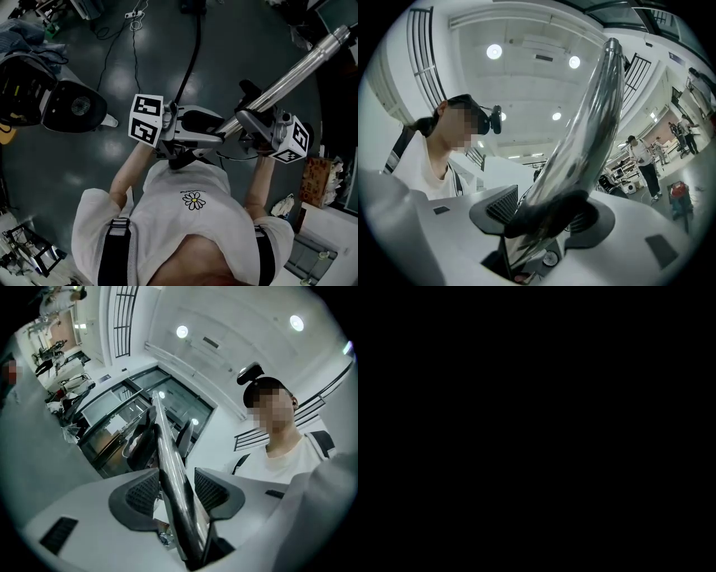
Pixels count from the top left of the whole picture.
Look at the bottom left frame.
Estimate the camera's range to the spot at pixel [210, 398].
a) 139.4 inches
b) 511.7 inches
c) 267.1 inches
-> a
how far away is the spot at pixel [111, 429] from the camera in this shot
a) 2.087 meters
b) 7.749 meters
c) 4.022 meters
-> a
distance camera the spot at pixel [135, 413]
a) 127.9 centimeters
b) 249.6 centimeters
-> b
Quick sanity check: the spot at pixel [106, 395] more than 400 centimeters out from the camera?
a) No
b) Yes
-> a
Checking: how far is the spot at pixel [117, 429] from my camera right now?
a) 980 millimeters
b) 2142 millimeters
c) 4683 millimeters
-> b
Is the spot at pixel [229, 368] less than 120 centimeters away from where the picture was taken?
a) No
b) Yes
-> a
